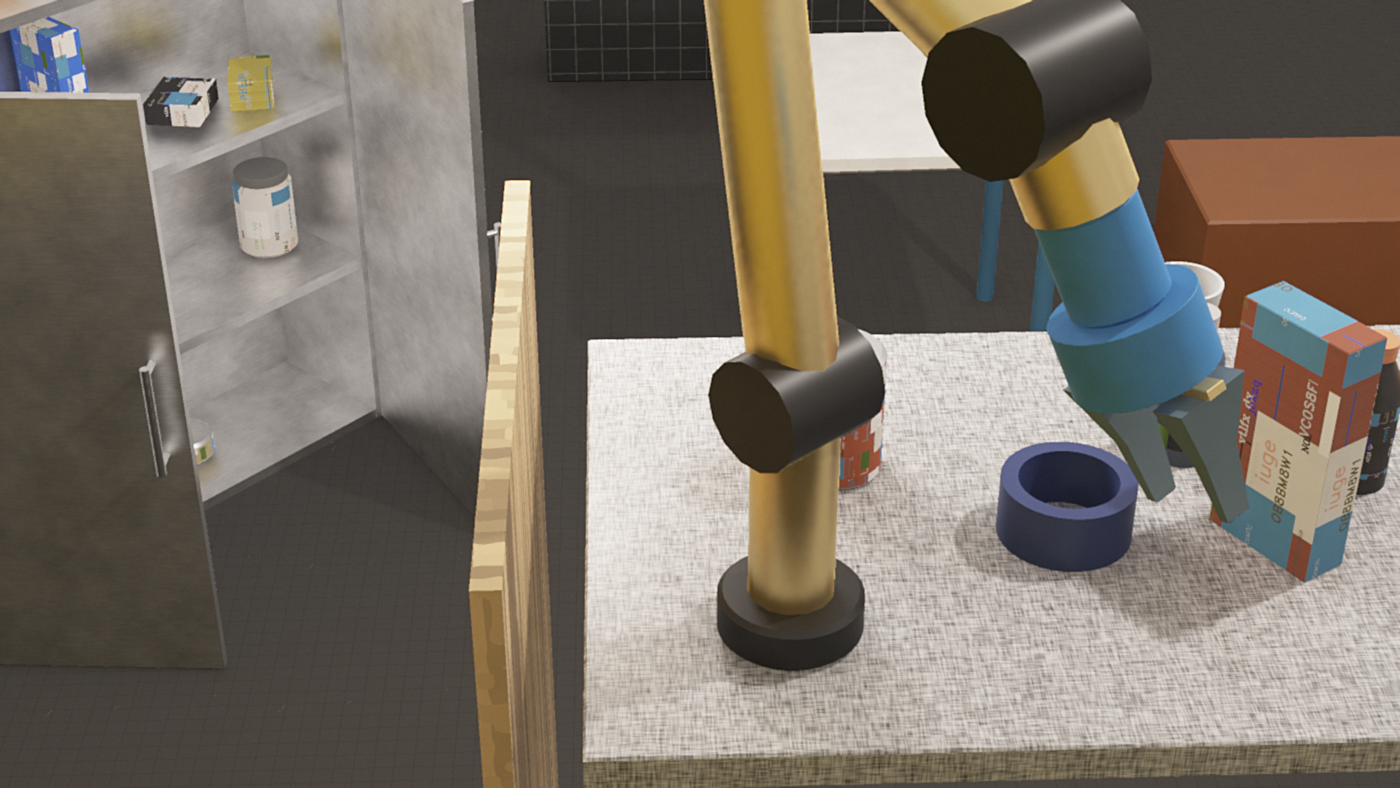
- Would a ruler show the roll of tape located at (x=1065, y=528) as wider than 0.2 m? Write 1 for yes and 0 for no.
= 0
